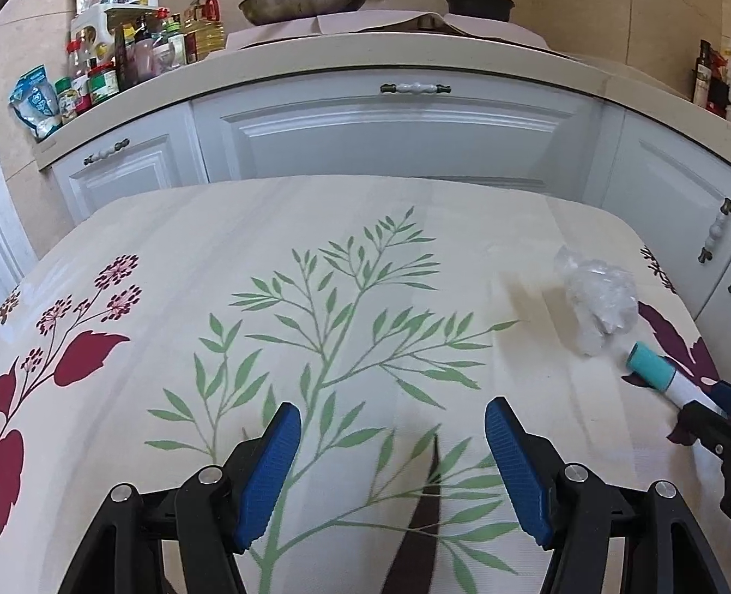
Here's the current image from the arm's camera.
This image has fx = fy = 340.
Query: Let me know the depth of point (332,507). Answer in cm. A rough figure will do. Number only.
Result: 11
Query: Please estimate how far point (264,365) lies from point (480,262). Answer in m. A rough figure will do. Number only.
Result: 0.16
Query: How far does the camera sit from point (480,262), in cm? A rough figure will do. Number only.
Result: 22
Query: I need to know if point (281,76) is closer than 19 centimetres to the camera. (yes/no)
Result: No.
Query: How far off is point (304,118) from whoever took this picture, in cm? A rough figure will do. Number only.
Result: 51
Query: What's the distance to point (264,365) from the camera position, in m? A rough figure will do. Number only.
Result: 0.17
